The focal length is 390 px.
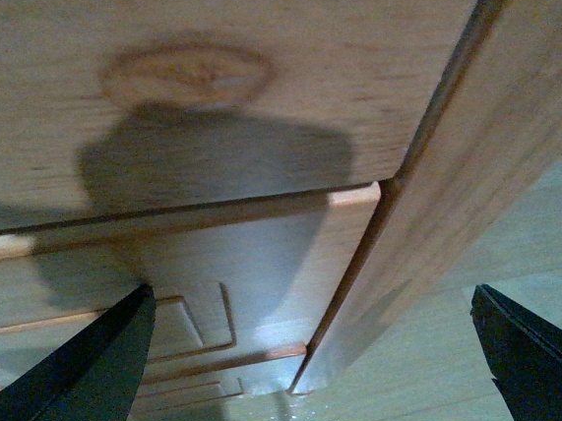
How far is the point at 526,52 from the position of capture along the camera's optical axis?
0.06 m

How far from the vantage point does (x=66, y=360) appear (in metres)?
0.07

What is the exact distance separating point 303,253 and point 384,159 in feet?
0.11

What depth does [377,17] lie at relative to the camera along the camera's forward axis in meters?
0.05

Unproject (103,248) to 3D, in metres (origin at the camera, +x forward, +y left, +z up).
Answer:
(0.077, 0.035, -0.007)

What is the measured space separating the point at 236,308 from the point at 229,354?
56 millimetres

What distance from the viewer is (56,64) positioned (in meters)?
0.04

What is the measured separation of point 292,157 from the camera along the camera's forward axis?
6.5 centimetres

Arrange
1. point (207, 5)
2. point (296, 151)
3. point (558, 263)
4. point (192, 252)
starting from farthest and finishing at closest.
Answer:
1. point (558, 263)
2. point (192, 252)
3. point (296, 151)
4. point (207, 5)

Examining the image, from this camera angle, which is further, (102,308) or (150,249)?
(102,308)

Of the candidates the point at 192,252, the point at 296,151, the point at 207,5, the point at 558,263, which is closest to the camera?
the point at 207,5

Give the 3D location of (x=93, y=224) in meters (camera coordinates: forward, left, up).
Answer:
(0.073, 0.035, -0.003)

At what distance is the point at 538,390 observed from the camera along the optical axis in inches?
3.13

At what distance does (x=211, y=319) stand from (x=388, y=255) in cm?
5.9

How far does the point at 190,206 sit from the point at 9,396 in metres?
0.04

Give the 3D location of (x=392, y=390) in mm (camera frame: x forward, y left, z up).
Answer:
(423, -120, -195)

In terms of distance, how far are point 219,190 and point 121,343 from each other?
4.0cm

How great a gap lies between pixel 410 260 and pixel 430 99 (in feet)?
0.20

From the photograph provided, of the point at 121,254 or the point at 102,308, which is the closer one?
the point at 121,254

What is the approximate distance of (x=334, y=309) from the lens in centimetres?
14.1

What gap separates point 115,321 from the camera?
3.21 inches

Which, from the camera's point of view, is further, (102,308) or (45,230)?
(102,308)

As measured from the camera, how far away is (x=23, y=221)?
0.220ft
